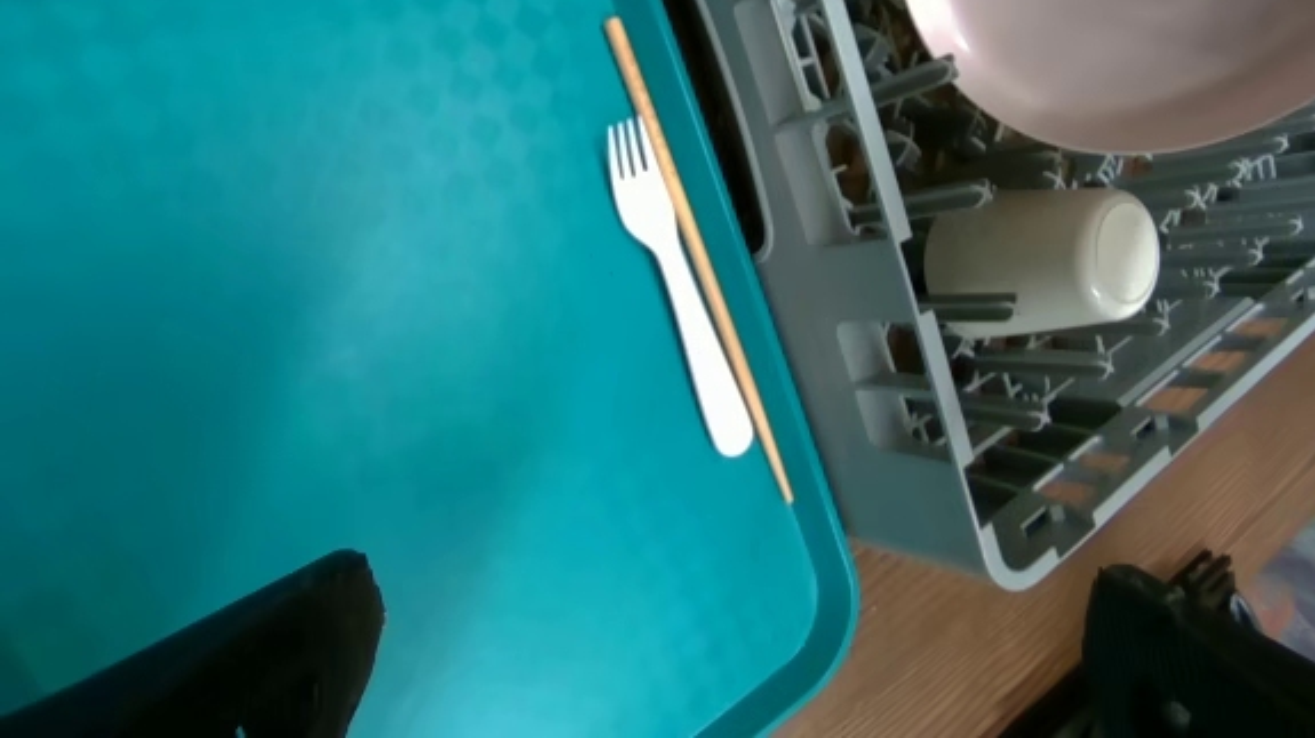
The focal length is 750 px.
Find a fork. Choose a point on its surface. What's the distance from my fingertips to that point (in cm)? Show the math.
Where the fingertips would meet: at (726, 592), depth ≈ 9.5 cm
Fork: at (643, 199), depth ≈ 32.5 cm
Ahead = object depth - fingertip depth = 32.5 - 9.5 = 23.0 cm
Right of the fingertips ≈ -3.8 cm
Down from the fingertips ≈ -9.0 cm
Total distance = sqrt(ahead^2 + right^2 + down^2) = sqrt(23.0^2 + (-3.8)^2 + (-9.0)^2) = 25.0 cm
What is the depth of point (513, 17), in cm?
29.8
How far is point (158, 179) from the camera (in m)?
0.24
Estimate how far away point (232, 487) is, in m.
0.26
